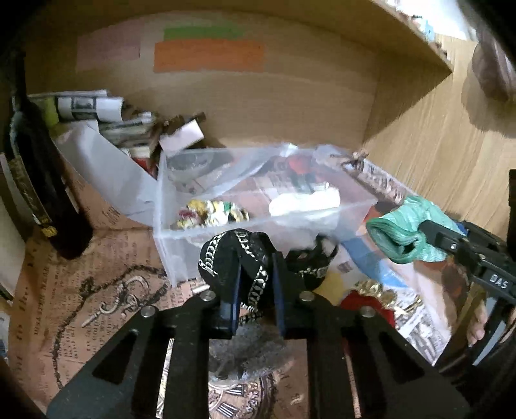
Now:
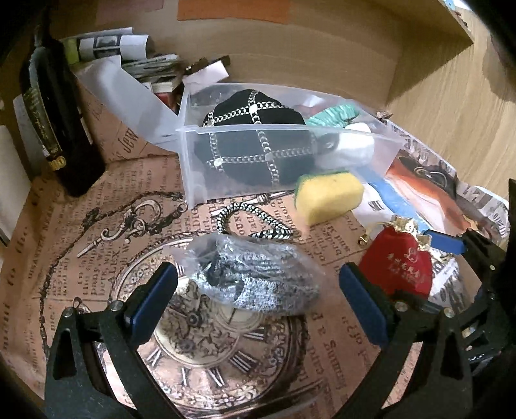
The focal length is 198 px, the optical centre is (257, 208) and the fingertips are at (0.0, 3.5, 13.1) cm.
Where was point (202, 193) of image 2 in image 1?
[183, 274]
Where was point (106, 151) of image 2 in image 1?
[92, 217]
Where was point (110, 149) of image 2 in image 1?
[96, 216]
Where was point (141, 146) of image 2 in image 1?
[124, 220]
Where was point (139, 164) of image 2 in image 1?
[124, 236]
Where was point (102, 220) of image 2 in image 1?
[97, 293]
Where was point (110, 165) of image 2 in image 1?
[97, 231]
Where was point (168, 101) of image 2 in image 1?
[147, 165]
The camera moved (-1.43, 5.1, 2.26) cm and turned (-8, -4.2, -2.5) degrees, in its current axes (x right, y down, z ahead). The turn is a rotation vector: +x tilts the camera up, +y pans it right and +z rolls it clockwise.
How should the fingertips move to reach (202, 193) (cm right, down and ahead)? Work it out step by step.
Same point in image 1: (183, 274)
Lens distortion: too large to triangulate
Depth ≈ 17.0 cm
Right of the camera ≈ -4.9 cm
Down from the camera ≈ -1.3 cm
Offset = (right, down, depth) − fingertips = (-4.9, -1.3, 17.0) − (0.0, 3.5, 13.1) = (-4.9, -4.8, 3.9) cm
Would the fingertips close on that exact spot? no
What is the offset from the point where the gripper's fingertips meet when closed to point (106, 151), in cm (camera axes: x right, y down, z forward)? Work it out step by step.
Same point in image 1: (92, 217)
Lens distortion: too large to triangulate
Depth ≈ 19.9 cm
Right of the camera ≈ -20.3 cm
Down from the camera ≈ -7.6 cm
Offset = (right, down, depth) − fingertips = (-20.3, -7.6, 19.9) − (0.0, 3.5, 13.1) = (-20.3, -11.1, 6.8) cm
Would the fingertips close on that exact spot? no
